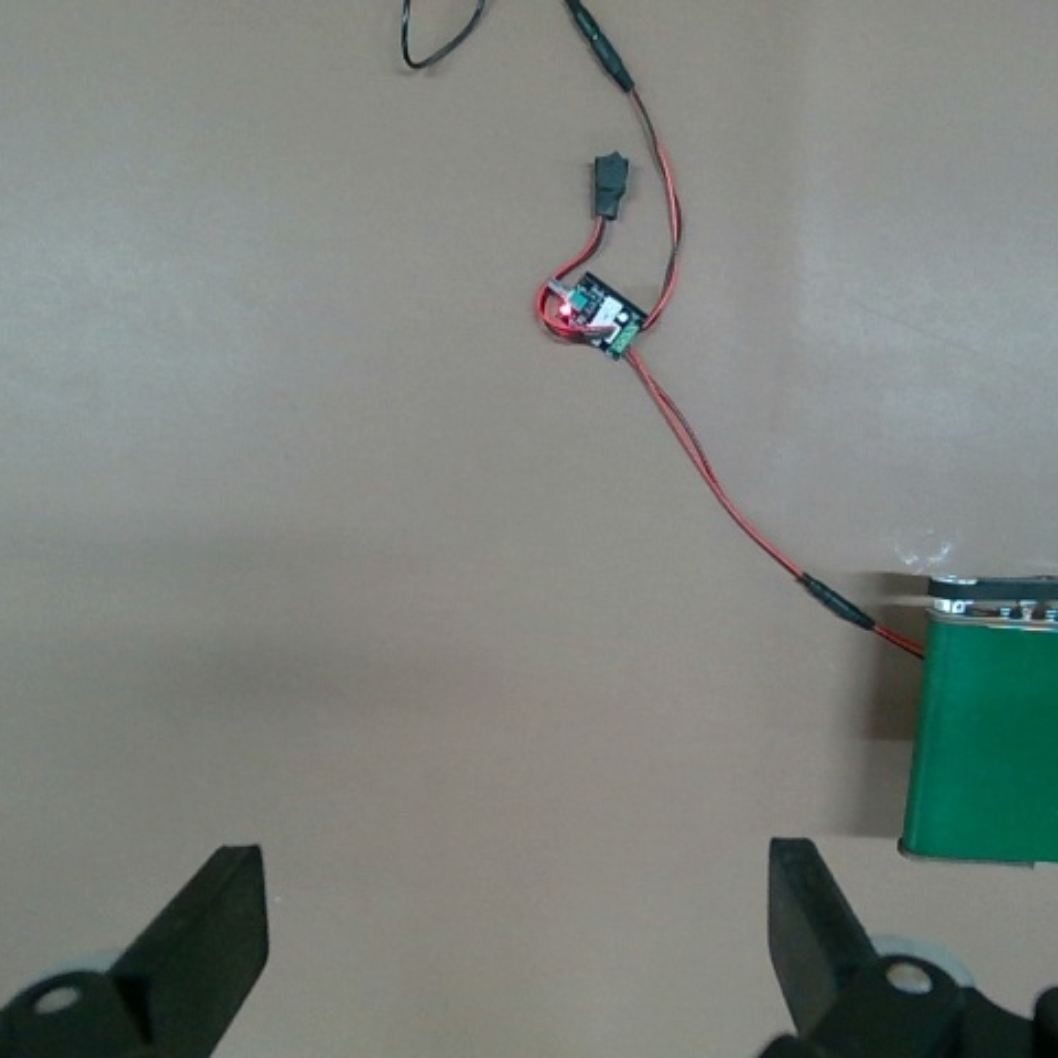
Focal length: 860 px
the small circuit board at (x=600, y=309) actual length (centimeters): 4.9
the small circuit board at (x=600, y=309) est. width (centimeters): 3.5
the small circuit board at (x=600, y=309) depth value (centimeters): 54.3
